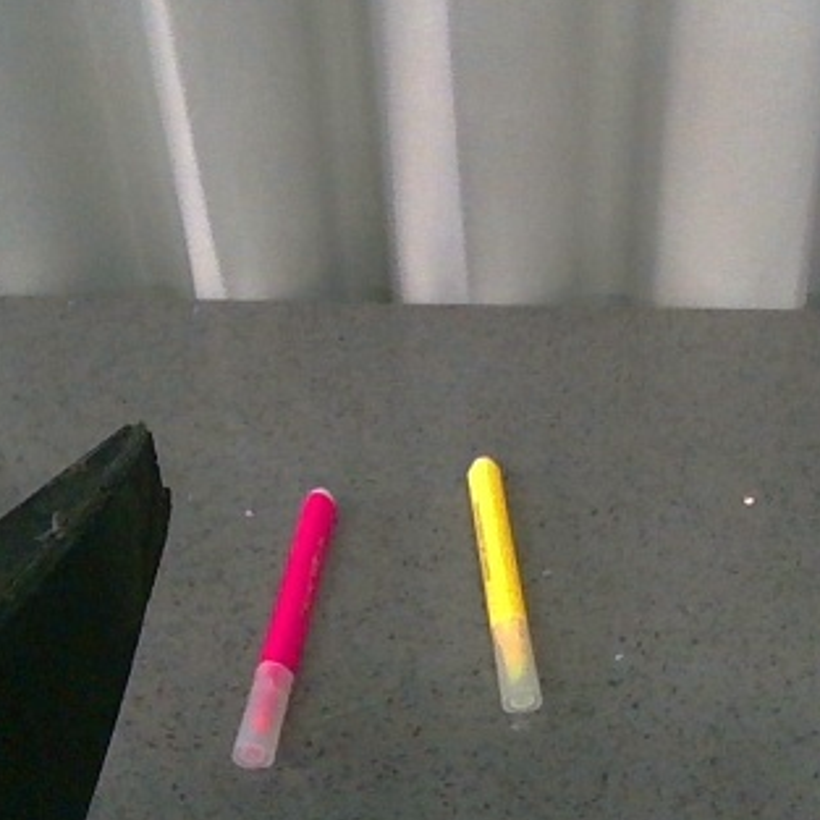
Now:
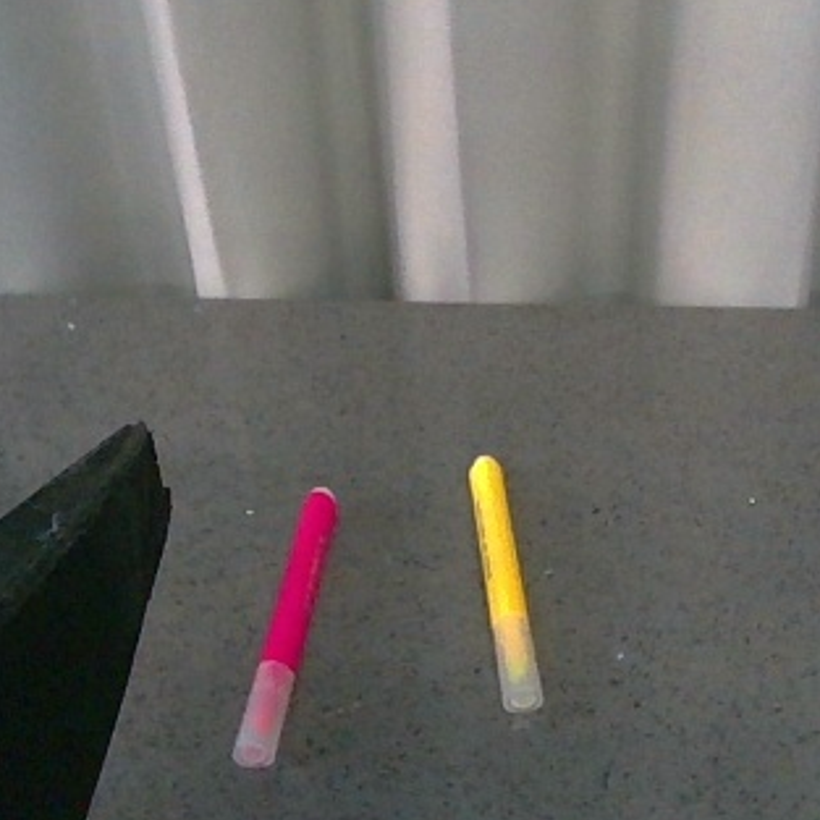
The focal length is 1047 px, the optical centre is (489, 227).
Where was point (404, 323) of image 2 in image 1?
[402, 325]
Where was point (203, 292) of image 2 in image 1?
[201, 293]
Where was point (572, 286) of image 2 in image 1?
[570, 288]
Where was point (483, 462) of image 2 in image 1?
[481, 463]
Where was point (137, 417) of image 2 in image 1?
[136, 418]
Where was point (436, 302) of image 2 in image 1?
[434, 304]
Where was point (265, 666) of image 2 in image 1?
[265, 667]
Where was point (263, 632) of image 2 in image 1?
[262, 634]
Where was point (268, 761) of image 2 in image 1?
[267, 762]
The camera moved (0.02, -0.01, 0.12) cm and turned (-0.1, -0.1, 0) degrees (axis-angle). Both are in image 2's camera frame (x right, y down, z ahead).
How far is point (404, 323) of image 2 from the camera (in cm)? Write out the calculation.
Same point in image 1: (402, 325)
Lens distortion: small
Corrected for the turn = (402, 325) rotated by (0.1, 0.1, 0) degrees = (404, 323)
Disparity in x = 404 - 404 = 0 px, too small to triangulate
Estimated depth: about 63.7 cm
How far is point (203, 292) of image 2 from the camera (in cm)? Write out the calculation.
Same point in image 1: (201, 293)
Lens distortion: small
Corrected for the turn = (201, 293) rotated by (0.1, 0.1, 0) degrees = (203, 291)
Disparity in y = 291 - 292 = -1 px, too small to triangulate
Estimated depth: about 67.1 cm
